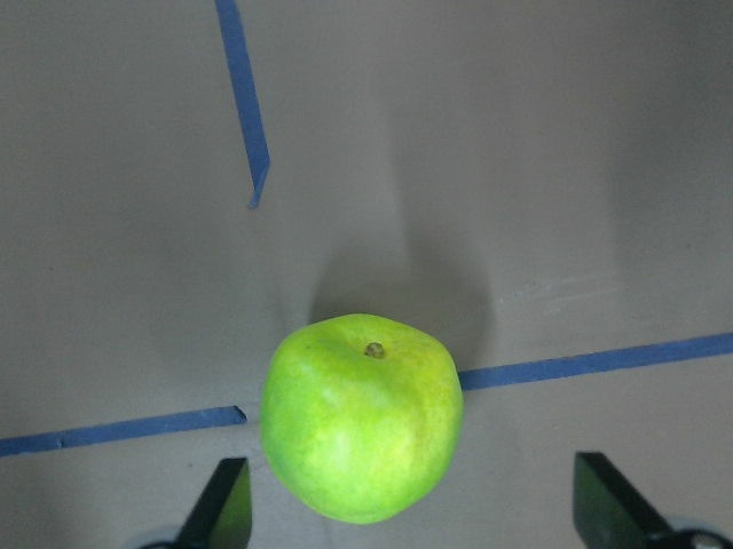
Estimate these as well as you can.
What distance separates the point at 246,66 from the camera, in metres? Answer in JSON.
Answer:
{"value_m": 0.233}
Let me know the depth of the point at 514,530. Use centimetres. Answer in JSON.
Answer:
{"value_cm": 26.5}
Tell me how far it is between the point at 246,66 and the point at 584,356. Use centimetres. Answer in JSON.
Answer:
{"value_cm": 20.1}
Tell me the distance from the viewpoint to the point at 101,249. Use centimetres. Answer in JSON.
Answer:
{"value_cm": 25.5}
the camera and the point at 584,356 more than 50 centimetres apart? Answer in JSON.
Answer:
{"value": false}
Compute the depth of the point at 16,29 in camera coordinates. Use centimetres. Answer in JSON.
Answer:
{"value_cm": 23.8}
